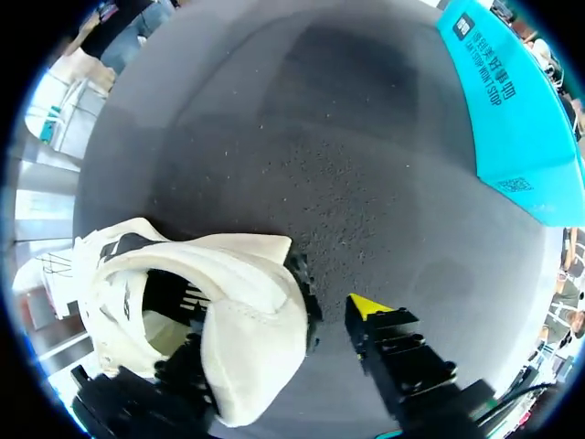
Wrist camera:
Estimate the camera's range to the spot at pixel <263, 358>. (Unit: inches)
roughly 2.2 in
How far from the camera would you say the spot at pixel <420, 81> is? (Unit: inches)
roughly 5.9 in
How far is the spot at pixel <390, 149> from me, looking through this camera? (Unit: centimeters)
roughly 15.1 cm
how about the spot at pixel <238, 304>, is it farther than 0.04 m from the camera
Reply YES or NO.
YES
